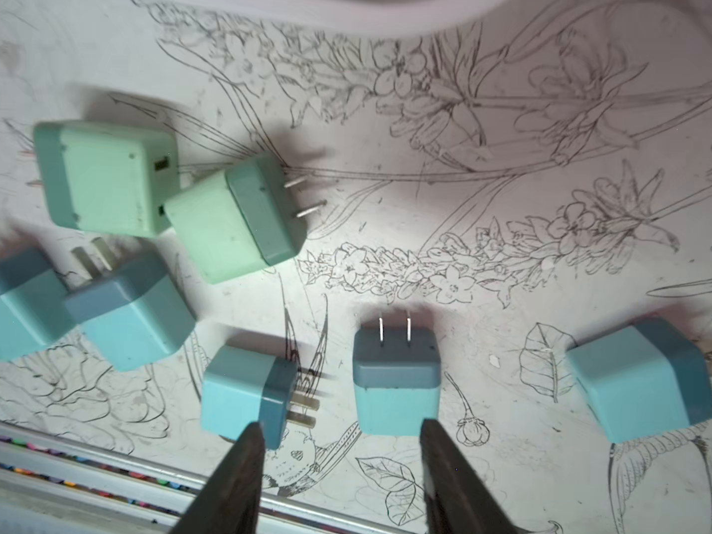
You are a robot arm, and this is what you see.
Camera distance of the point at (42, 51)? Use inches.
5.3
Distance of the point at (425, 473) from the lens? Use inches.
3.6
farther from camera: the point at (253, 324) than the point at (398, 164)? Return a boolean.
true
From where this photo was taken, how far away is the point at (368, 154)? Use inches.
5.7
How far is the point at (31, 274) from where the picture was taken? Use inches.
6.5
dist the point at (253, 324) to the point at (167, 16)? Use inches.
5.4
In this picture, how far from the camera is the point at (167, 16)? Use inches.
5.1
